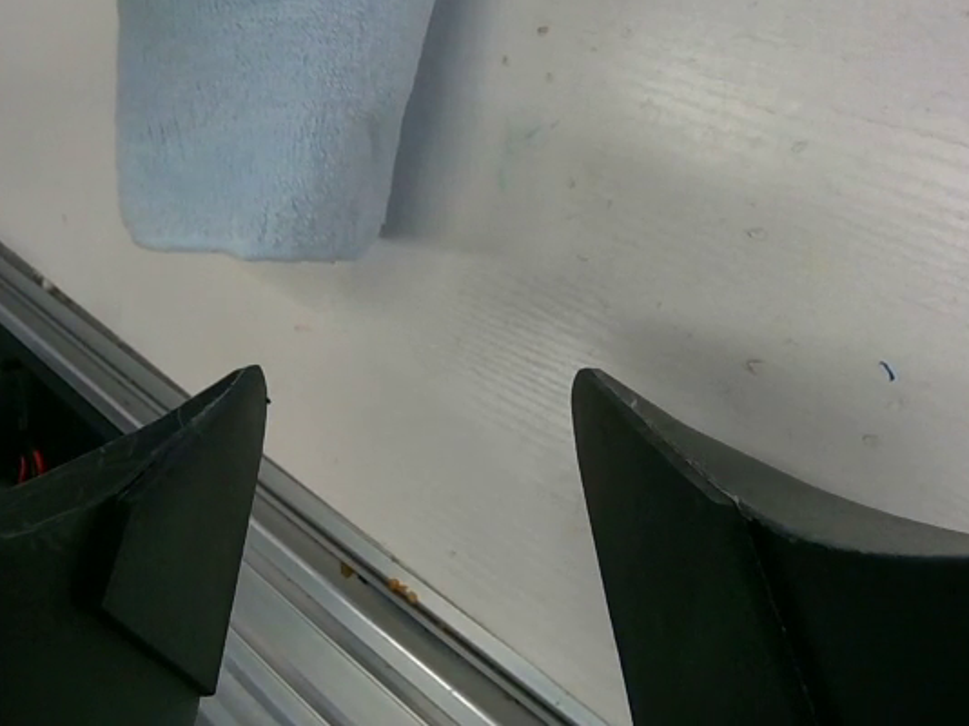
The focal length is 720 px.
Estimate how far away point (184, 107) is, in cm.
19.2
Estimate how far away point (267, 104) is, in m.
0.18
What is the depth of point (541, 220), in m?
0.23
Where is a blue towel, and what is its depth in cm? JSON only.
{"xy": [274, 8], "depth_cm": 18.2}
